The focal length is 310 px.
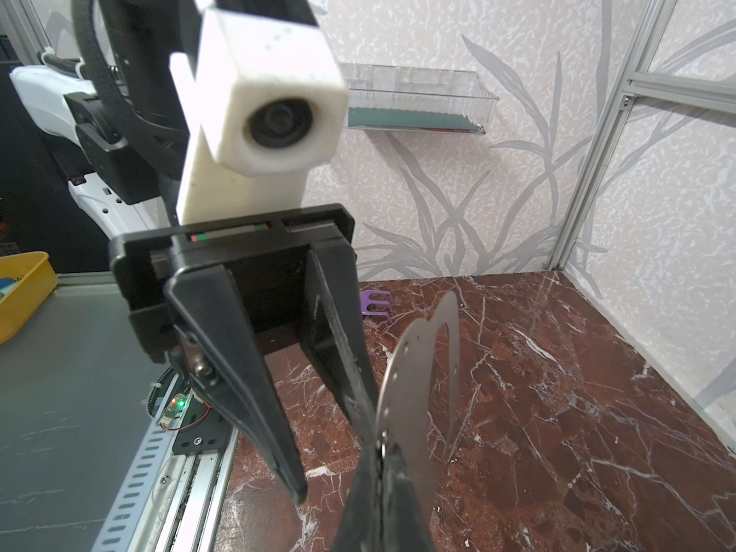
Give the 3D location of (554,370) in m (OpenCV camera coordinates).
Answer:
(0.331, 0.157, 0.538)

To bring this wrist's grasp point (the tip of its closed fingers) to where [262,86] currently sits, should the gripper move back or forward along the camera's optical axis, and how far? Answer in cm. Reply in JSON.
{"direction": "back", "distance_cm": 2.2}

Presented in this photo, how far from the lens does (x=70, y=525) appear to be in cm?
37.1

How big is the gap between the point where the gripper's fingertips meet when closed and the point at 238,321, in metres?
0.06

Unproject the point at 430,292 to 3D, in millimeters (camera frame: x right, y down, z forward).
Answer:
(143, 37, 705)

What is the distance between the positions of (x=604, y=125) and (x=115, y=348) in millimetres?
1043

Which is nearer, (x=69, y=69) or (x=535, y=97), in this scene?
(x=69, y=69)

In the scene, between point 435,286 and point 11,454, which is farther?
point 435,286

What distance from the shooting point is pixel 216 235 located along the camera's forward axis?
12.9 cm

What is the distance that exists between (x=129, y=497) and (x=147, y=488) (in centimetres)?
1.9

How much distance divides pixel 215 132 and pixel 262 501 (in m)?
0.44

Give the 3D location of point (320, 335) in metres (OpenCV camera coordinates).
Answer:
(-0.024, 0.029, 0.159)

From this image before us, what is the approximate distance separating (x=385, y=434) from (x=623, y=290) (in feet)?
2.51

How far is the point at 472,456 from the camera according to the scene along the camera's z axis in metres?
0.43

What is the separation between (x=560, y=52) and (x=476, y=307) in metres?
0.48

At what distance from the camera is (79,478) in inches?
16.17

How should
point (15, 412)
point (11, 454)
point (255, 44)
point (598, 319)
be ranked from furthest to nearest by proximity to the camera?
1. point (598, 319)
2. point (15, 412)
3. point (11, 454)
4. point (255, 44)

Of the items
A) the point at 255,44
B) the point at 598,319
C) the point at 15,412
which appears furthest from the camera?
the point at 598,319

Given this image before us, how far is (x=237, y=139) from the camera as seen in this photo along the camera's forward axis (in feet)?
0.27

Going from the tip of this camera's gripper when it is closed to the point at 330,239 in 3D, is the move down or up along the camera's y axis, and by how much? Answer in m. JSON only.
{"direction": "up", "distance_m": 0.067}

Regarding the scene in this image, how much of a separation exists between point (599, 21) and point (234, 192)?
74.8 centimetres

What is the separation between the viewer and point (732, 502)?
379 millimetres

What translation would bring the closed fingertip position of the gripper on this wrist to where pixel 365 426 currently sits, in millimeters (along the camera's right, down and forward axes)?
(-3, 4, 27)

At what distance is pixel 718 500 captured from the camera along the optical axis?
38.1 cm

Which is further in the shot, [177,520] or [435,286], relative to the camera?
[435,286]

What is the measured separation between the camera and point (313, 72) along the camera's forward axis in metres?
0.08

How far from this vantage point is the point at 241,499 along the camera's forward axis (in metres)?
0.39
